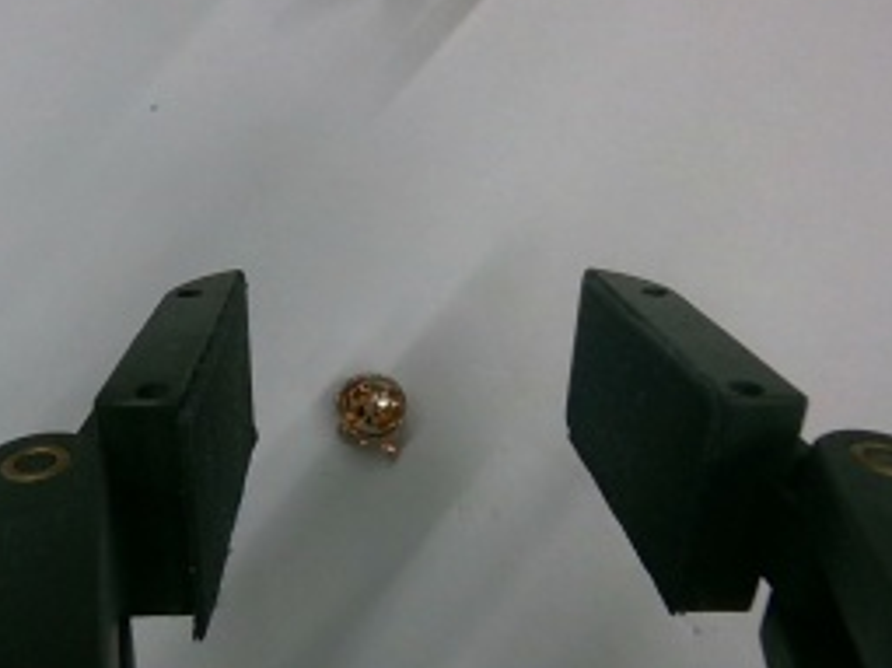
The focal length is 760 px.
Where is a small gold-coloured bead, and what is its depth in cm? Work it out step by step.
Position in the image: (372, 410)
Opposite edges: (370, 375), (370, 449)
Size in pixels = 449 - 375 = 74 px
Physical size ≈ 1.3 cm
Depth = focal length * physical size / size in pixels = 760 * 1.3 / 74 = 13.4 cm
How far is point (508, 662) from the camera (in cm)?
12.8
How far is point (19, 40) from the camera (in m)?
0.143
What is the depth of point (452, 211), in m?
0.138
